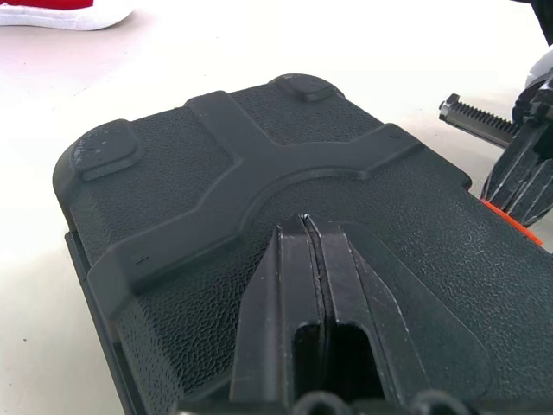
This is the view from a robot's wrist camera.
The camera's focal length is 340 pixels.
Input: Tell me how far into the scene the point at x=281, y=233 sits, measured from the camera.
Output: The camera is 8.4 centimeters from the point at x=281, y=233.
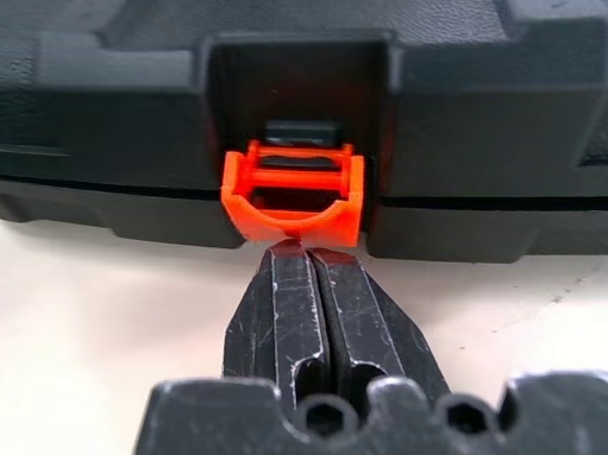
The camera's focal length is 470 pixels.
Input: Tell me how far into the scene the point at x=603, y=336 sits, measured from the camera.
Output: The camera is 11.1 centimeters from the point at x=603, y=336.
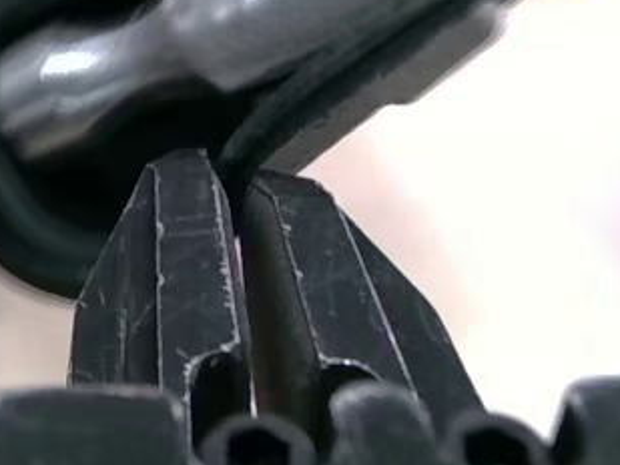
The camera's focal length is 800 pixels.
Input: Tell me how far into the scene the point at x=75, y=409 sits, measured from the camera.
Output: The camera is 5.2 centimeters from the point at x=75, y=409.
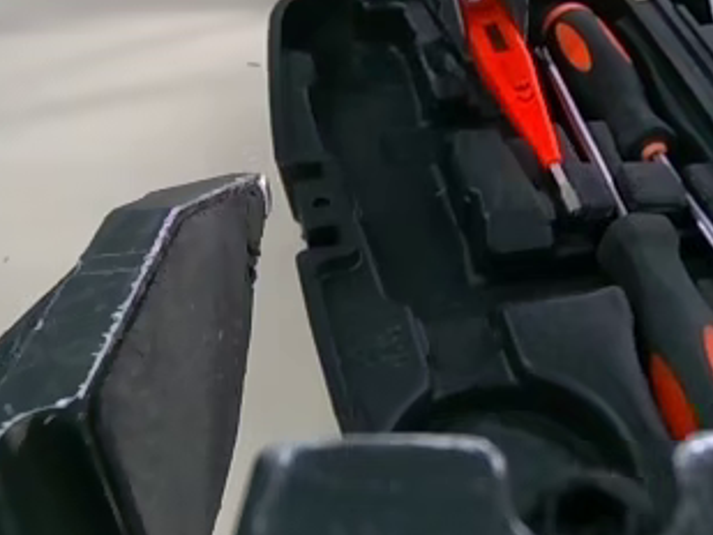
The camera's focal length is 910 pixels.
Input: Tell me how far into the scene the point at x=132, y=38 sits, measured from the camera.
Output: The camera is 35.5 centimeters from the point at x=132, y=38.
